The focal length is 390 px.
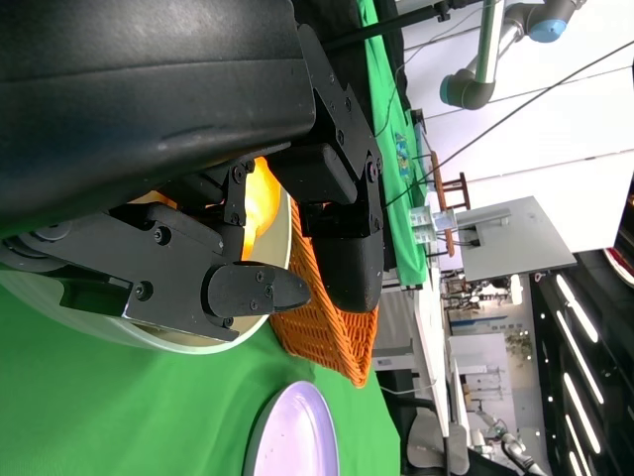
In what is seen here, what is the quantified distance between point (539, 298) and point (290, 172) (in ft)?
18.88

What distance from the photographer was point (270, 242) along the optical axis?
27.9cm

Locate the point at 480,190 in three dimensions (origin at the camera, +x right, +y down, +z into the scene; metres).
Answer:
(0.883, -0.270, 2.175)

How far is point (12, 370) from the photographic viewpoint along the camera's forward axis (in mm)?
185

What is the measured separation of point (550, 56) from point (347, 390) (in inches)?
69.54

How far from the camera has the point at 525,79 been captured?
1.79 meters

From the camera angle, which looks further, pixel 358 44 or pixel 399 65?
pixel 399 65

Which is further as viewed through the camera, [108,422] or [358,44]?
[358,44]

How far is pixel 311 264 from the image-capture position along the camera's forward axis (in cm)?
33.9

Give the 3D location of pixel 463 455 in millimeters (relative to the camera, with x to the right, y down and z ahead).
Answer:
(642, 1001, 1769)

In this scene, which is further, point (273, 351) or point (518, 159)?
point (518, 159)

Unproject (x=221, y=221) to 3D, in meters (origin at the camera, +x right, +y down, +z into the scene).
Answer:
(-0.036, -0.006, 0.135)

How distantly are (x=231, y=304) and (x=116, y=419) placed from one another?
0.575ft

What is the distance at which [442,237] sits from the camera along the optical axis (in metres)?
1.22

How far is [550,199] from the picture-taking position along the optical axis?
6.904 ft

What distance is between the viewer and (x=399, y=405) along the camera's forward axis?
6.249 ft

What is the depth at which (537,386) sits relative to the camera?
5014mm

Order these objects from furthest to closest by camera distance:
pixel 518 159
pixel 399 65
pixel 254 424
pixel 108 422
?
pixel 518 159
pixel 399 65
pixel 254 424
pixel 108 422

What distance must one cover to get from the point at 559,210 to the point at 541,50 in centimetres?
88.8

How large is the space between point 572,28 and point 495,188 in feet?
2.70

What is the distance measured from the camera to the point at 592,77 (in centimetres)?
166.2

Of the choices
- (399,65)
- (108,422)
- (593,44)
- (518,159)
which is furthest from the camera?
(518,159)

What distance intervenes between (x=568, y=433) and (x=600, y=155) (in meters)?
4.52
